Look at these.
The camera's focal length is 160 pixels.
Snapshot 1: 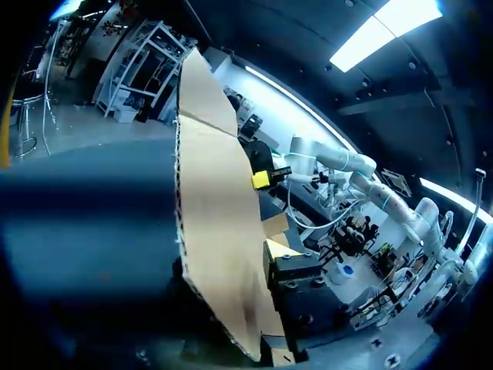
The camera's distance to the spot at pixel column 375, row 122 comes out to 3.1 m.
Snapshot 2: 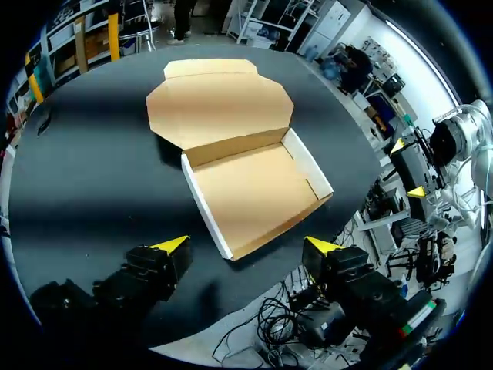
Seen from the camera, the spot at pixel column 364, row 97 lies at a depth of 2.7 m.
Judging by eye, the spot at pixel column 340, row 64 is 2.6 m from the camera.
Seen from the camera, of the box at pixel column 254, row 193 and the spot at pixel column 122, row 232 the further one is the box at pixel column 254, row 193.
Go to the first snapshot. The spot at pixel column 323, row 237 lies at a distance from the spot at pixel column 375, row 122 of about 3.5 m.
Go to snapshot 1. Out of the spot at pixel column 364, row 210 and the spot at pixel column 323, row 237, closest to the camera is the spot at pixel column 323, row 237.
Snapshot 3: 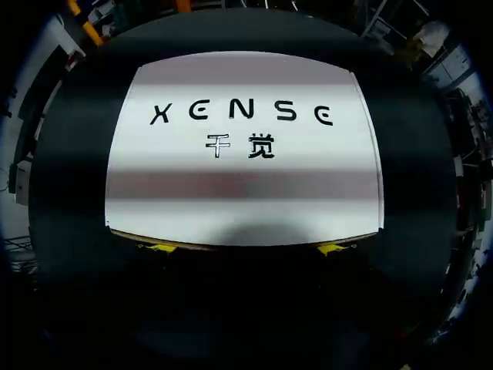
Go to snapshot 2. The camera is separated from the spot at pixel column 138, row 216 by 0.2 m.
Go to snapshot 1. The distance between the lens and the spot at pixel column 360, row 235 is 1.8 m.
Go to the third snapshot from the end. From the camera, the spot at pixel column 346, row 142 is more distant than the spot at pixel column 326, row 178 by 2.9 m.
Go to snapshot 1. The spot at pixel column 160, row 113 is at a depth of 3.2 m.
